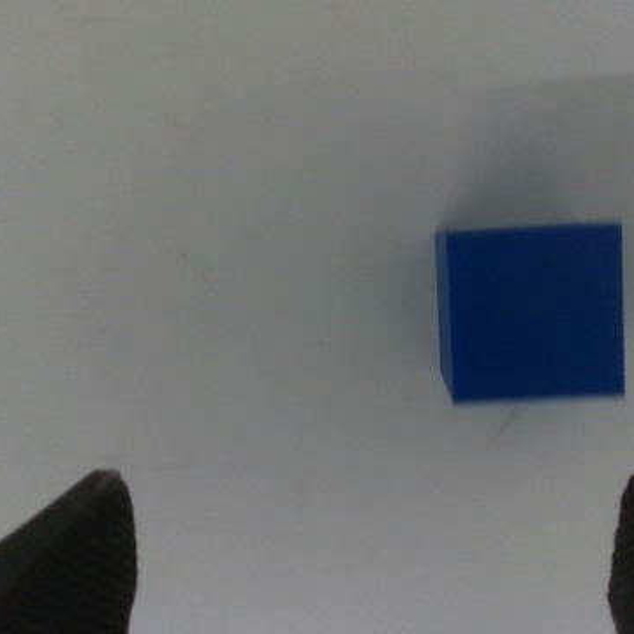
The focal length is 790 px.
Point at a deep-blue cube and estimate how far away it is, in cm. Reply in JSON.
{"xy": [532, 309], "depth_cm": 23.0}
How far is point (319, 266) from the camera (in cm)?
28.4
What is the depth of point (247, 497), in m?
0.293
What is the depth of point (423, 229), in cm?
28.0
